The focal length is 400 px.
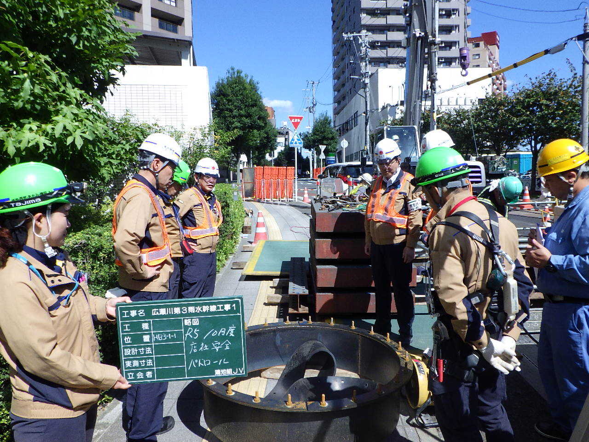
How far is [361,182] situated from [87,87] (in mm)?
7154

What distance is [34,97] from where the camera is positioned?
390 centimetres

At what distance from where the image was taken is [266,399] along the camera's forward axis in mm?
2703

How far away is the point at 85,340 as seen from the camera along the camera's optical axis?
1.91 metres

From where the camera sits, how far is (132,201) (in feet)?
9.07

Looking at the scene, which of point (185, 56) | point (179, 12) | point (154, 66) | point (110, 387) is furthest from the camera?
point (179, 12)

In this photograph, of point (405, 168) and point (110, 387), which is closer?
point (110, 387)

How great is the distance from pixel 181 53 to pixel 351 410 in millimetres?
25399

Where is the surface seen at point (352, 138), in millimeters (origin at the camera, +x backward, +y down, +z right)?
(-58156, -11973, 8438)

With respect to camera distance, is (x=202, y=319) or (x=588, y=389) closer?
(x=202, y=319)

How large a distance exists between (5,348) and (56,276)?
342 mm

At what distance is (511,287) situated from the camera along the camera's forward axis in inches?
81.9

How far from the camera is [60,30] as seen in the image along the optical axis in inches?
176

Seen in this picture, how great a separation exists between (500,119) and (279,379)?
27.4 meters

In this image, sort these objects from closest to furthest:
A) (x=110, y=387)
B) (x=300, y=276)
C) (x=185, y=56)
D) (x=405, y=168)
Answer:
1. (x=110, y=387)
2. (x=300, y=276)
3. (x=405, y=168)
4. (x=185, y=56)

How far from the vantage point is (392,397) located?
2654 mm

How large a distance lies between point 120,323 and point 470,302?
5.87ft

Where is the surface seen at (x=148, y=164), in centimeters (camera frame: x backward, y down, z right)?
(-297, -42, -108)

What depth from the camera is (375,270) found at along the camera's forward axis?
4422 millimetres

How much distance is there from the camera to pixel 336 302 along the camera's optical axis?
4.91m

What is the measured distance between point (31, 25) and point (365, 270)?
15.1ft

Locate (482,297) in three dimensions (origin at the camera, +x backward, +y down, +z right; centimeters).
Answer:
(-216, 41, 101)

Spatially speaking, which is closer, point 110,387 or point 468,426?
point 110,387
